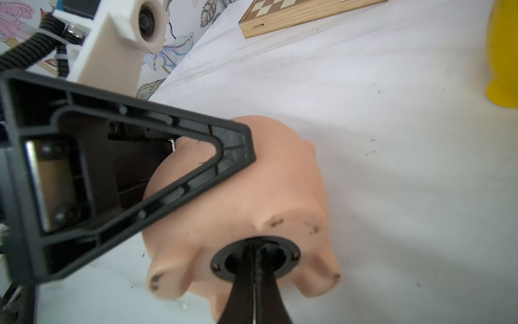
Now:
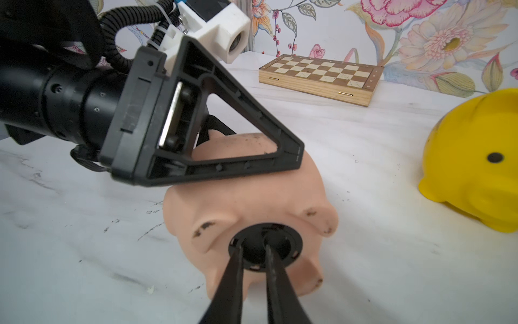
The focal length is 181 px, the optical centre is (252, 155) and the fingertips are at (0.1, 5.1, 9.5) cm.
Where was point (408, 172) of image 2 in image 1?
[467, 76]
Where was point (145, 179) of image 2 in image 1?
[49, 276]
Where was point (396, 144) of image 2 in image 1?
[441, 39]
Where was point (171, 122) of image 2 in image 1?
[45, 194]
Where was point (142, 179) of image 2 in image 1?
[46, 278]
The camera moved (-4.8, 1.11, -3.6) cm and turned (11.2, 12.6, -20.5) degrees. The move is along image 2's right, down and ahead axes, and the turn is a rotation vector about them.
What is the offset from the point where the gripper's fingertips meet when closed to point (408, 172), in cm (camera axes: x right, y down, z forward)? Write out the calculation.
Match in image 1: (467, 76)
Lens distortion: small
Without the rotation = (467, 76) rotated by (-11.2, -12.6, 20.5) degrees = (392, 181)
Disparity in x = 392 - 408 = -16 px
Pixels from centre = 392 - 252 = 140 px
Depth = (focal length * move right - pixels from centre * move ahead) / disparity = (181 * (-4.8) - 140 * (-3.6)) / (-16) = (-868.8 - (-504)) / (-16) = -364.8 / (-16) = 22.8 cm
Right of the camera ~ 19.6 cm
Down from the camera ~ 2.0 cm
Offset = (right, down, depth) - fingertips = (19.6, 2.0, 22.8) - (0.1, 5.1, 9.5) = (19.5, -3.1, 13.3) cm
Between the fingers? no
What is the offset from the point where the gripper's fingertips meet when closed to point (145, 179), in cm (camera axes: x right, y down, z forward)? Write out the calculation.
Match in image 1: (49, 276)
Lens distortion: small
Without the rotation = (49, 276) rotated by (-11.2, -12.6, 20.5) degrees = (-192, 260)
Disparity in x = -192 - 145 = -337 px
Pixels from centre = -192 - 252 = -444 px
Depth = (focal length * move right - pixels from centre * move ahead) / disparity = (181 * (-4.8) - (-444) * (-3.6)) / (-337) = (-868.8 - 1598.4) / (-337) = -2467.2 / (-337) = 7.3 cm
Right of the camera = (x - centre x) * depth / focal length = (145 - 252) * 7.3 / 181 = -4.3 cm
Down from the camera = (y - centre y) * depth / focal length = (179 - 155) * 7.3 / 181 = 1.0 cm
Offset = (right, down, depth) - fingertips = (-4.3, 1.0, 7.3) - (0.1, 5.1, 9.5) = (-4.4, -4.1, -2.2) cm
Between the fingers? no
